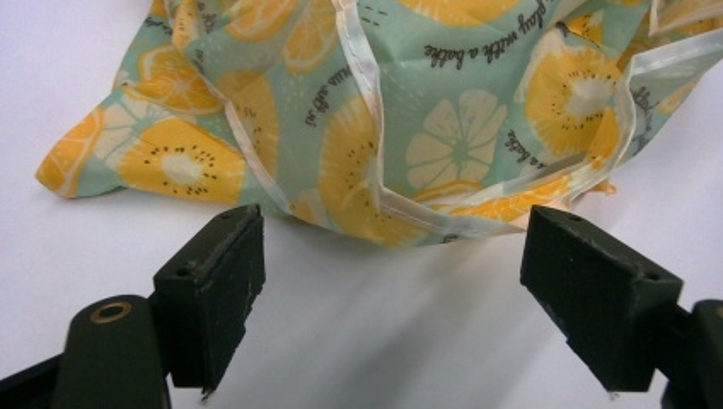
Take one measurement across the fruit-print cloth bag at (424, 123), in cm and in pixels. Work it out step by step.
Real span ≈ 23.6 cm
Edges: (80, 123), (662, 123)
Span in pixels = 662 - 80 = 582 px
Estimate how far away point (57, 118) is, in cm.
17.9
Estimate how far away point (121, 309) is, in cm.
6.5
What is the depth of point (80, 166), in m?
0.145
